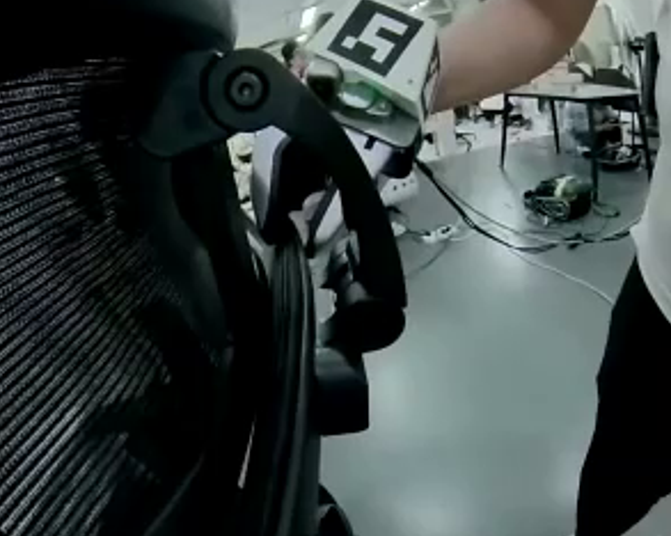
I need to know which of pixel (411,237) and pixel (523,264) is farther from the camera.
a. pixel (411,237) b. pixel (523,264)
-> a
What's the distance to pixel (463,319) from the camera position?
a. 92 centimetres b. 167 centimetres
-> b
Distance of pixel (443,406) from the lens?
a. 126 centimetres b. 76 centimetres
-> a
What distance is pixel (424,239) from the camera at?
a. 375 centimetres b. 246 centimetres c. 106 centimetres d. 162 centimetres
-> b
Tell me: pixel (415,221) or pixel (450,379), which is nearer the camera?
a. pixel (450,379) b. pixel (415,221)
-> a
